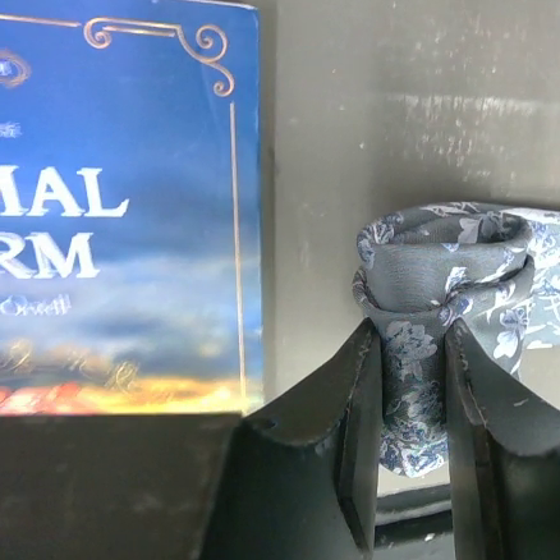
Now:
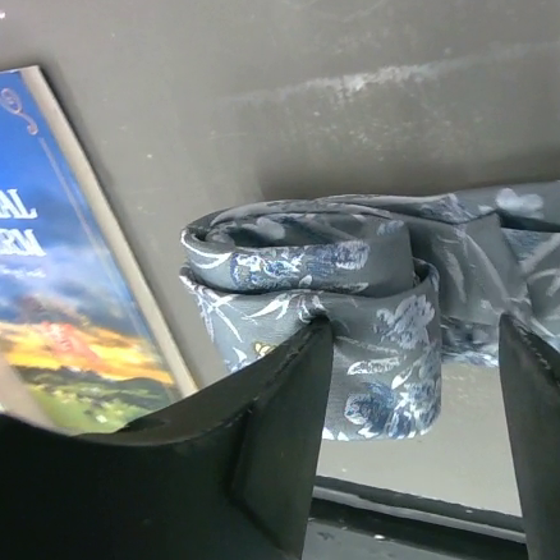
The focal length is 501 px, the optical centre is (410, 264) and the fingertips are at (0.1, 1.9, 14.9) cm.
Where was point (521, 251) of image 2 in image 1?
out of view
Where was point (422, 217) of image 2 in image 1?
out of view
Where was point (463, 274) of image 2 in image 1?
out of view
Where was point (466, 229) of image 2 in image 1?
out of view
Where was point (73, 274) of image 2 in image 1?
[155, 300]
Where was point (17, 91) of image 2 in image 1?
[227, 33]
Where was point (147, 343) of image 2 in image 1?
[249, 384]
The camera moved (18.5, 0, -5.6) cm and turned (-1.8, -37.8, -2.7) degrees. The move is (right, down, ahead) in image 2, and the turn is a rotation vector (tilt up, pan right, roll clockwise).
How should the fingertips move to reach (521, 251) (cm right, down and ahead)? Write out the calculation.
In image 1: out of view, so can't triangulate
Depth by eye ≈ 13.9 cm
Right of the camera = (x - centre x) × depth / focal length = (521 - 410) × 13.9 / 501 = 3.1 cm
Down from the camera = (y - centre y) × depth / focal length = (251 - 264) × 13.9 / 501 = -0.4 cm
Offset = (right, down, depth) - fingertips = (3.1, -0.4, 13.9) - (0.1, 1.9, 14.9) = (3.0, -2.3, -1.0) cm
Between the fingers? no
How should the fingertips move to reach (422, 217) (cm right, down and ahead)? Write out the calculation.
In image 1: out of view, so can't triangulate
Depth by eye ≈ 14.7 cm
Right of the camera = (x - centre x) × depth / focal length = (422 - 410) × 14.7 / 501 = 0.4 cm
Down from the camera = (y - centre y) × depth / focal length = (217 - 264) × 14.7 / 501 = -1.4 cm
Offset = (right, down, depth) - fingertips = (0.4, -1.4, 14.7) - (0.1, 1.9, 14.9) = (0.3, -3.3, -0.2) cm
Between the fingers? no
